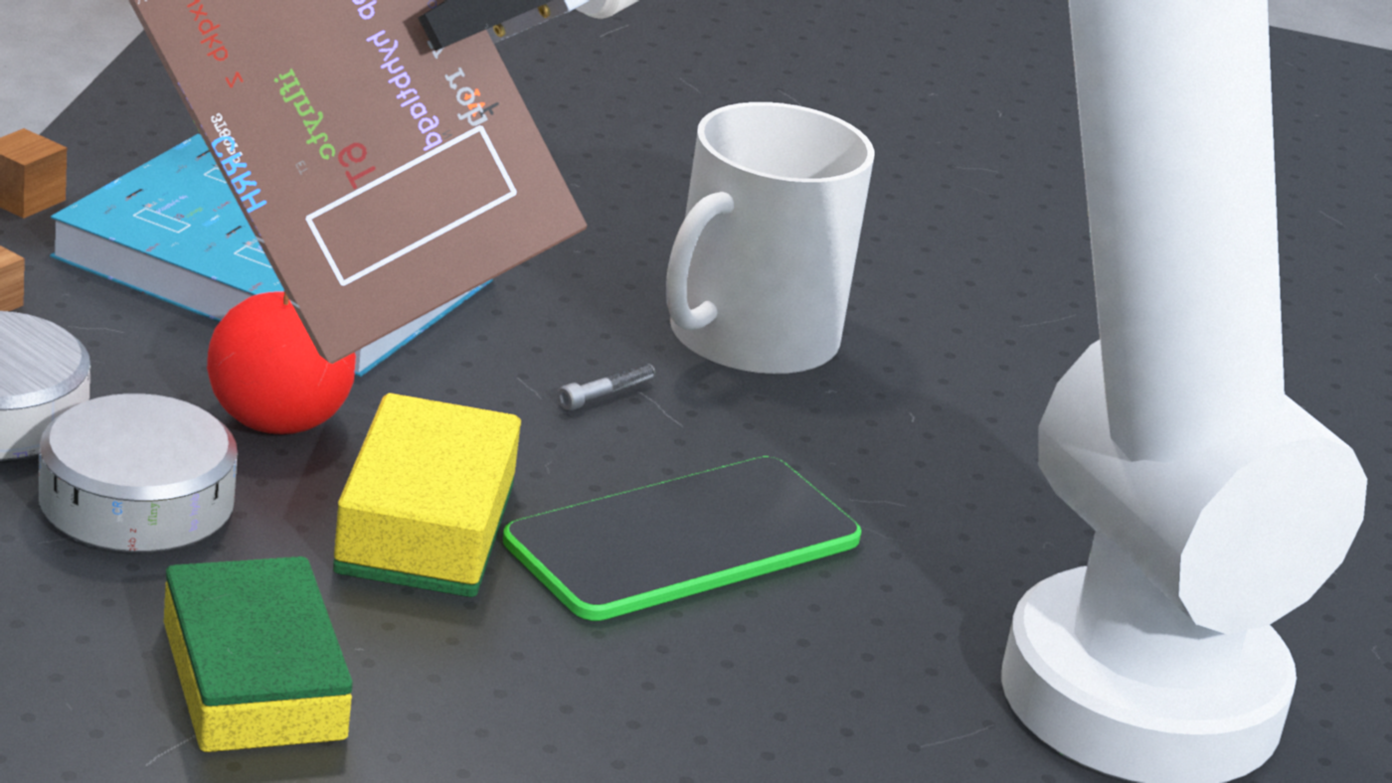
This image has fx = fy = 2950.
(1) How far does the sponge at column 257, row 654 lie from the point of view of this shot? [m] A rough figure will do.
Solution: about 1.2 meters
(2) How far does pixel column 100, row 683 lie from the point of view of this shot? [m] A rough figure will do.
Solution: about 1.2 meters
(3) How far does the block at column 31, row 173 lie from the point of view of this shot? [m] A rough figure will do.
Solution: about 1.5 meters
